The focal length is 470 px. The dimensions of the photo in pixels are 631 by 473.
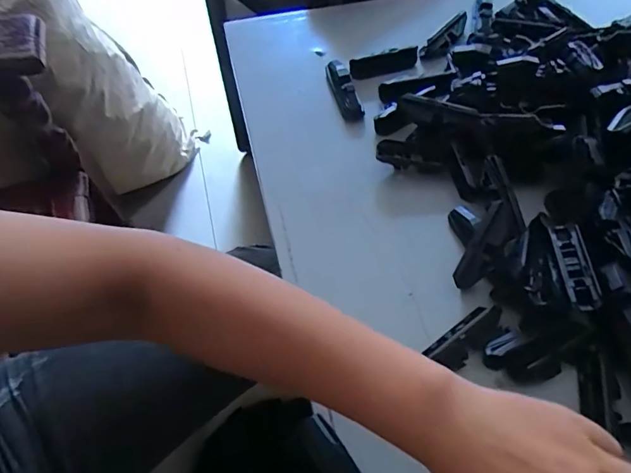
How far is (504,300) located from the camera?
1.192 ft

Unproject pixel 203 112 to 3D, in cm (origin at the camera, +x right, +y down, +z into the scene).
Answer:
(-27.5, -30.6, 115.0)

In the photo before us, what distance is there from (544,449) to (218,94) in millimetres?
1036

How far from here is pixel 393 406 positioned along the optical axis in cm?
26.0

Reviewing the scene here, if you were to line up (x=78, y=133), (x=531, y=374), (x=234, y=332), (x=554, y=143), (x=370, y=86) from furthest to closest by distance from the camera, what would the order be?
(x=78, y=133) → (x=370, y=86) → (x=554, y=143) → (x=531, y=374) → (x=234, y=332)

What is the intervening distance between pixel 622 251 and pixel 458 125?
6.34 inches

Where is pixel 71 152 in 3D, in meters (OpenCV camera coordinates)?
(-0.387, -0.133, 0.741)

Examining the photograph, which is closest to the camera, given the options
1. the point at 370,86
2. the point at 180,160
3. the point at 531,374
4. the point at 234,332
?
the point at 234,332

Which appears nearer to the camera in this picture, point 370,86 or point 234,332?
point 234,332

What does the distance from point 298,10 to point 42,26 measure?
35.5 centimetres

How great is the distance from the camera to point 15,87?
0.602 meters

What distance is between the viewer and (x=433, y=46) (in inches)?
19.35

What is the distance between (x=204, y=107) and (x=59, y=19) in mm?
461

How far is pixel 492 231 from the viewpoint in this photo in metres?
0.352

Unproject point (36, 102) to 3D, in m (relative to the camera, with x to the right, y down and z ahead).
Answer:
(-0.386, -0.186, 0.647)

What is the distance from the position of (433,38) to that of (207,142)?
0.793m

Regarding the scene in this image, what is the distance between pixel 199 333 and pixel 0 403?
302 mm

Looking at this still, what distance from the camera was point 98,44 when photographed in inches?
31.30

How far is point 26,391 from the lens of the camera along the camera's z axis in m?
0.437

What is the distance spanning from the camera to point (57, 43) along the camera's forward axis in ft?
2.310

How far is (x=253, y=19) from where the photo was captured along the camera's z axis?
1.709ft

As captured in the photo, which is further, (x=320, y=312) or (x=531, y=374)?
(x=531, y=374)

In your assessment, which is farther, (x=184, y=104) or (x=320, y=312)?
(x=184, y=104)
